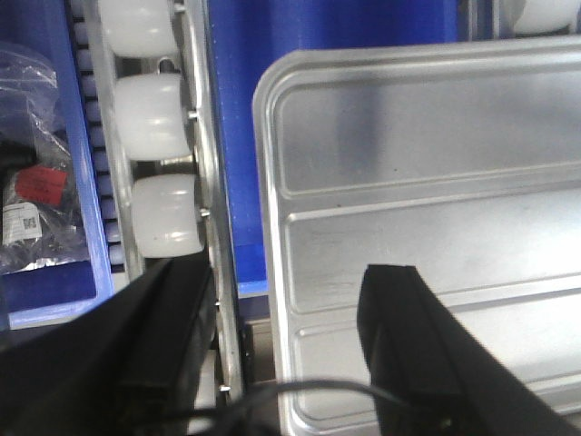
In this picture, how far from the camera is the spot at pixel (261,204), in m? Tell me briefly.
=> About 0.166 m from the camera.
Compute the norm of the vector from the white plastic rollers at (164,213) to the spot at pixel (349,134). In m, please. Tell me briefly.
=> roughly 0.073 m
